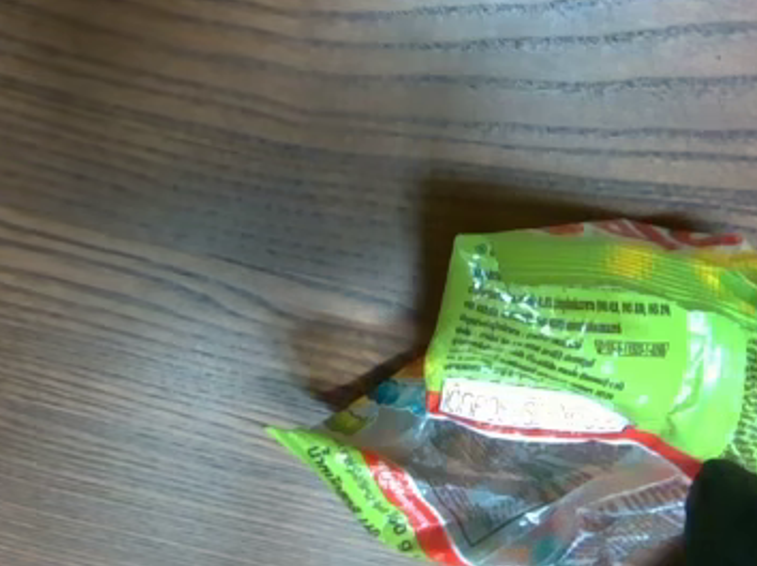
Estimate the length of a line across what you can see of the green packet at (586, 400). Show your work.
True span ~ 12.7 cm
Opposite edges: (431, 559), (744, 240)
Apparent span = sqrt((744 - 431)**2 + (559 - 240)**2) = 447 px
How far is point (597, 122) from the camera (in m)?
0.19
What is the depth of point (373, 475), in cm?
20.2
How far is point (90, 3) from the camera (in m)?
0.19
